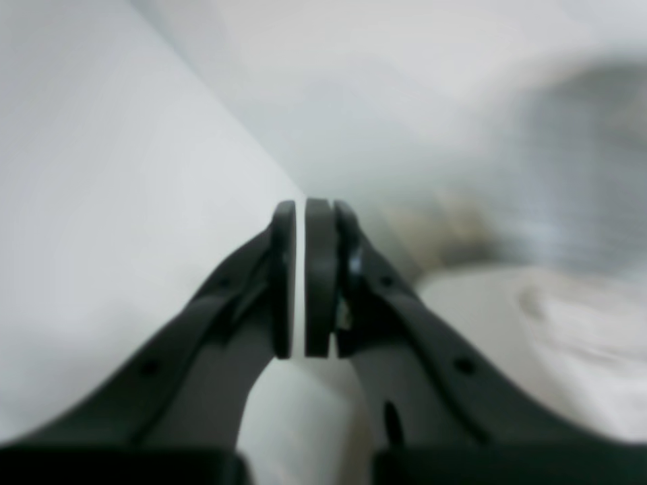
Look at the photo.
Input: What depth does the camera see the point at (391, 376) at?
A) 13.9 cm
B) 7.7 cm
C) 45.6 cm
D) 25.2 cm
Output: B
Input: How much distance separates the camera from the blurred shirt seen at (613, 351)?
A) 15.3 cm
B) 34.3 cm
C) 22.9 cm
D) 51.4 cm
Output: D
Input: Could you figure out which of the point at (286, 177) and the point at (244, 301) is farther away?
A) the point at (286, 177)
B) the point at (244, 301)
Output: A
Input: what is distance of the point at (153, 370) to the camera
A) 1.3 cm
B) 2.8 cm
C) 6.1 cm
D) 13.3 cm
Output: C
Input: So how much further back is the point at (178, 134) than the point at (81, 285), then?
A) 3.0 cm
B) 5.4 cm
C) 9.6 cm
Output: C
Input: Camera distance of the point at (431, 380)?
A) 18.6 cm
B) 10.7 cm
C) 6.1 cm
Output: C
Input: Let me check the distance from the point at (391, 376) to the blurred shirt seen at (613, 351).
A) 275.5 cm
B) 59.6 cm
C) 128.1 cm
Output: B
